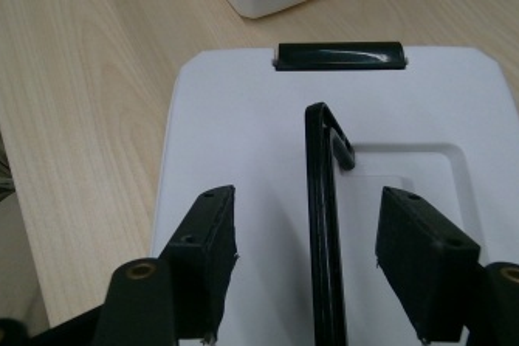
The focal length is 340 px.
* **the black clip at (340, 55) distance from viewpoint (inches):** 6.9
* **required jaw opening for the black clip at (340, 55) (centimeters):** 1.5
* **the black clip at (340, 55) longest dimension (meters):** 0.066
